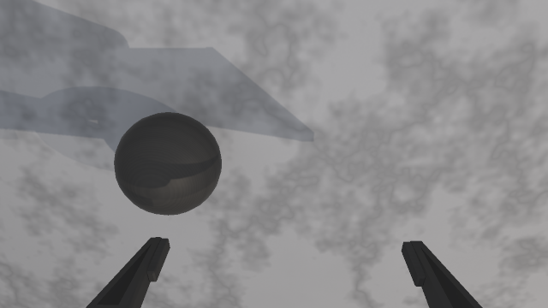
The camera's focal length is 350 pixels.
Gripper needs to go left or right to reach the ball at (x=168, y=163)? Left, judging by the image.
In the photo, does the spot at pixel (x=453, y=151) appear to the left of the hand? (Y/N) N
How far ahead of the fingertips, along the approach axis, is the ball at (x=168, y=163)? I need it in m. 0.020 meters or so.
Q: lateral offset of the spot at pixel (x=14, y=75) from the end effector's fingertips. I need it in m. Probably 0.119 meters left.
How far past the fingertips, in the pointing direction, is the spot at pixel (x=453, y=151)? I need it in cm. 5.9 centimeters in the pointing direction.
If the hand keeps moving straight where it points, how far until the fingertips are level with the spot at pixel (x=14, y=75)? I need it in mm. The spot at pixel (x=14, y=75): 60 millimeters.
